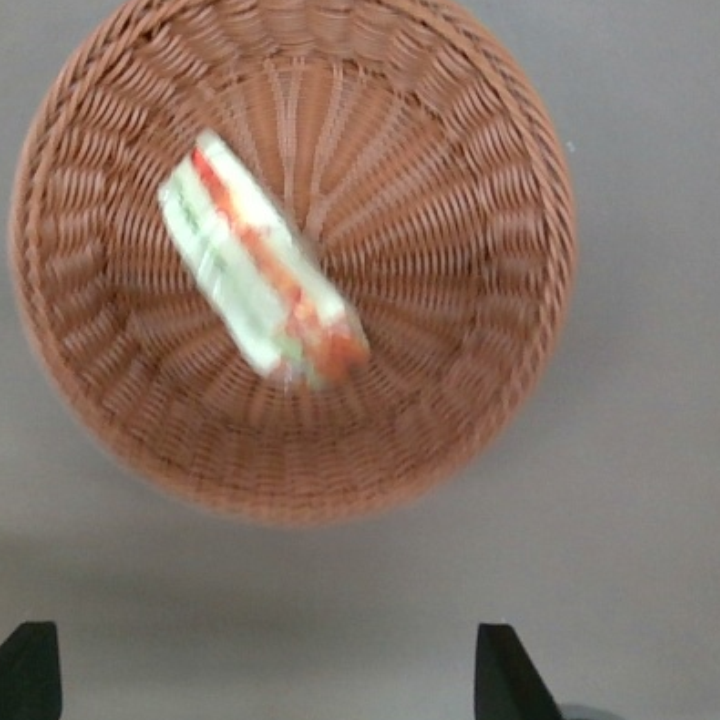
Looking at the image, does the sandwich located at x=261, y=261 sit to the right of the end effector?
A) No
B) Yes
A) No
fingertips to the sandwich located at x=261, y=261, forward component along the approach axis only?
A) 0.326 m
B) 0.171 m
B) 0.171 m
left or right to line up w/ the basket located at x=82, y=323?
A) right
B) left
B) left
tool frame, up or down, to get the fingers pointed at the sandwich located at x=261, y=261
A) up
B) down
A) up
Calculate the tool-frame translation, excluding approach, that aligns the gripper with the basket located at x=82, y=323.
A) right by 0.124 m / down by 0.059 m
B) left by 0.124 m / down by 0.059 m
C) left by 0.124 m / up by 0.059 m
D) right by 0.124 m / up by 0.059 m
C) left by 0.124 m / up by 0.059 m
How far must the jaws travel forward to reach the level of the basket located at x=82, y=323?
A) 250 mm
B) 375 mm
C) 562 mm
A) 250 mm
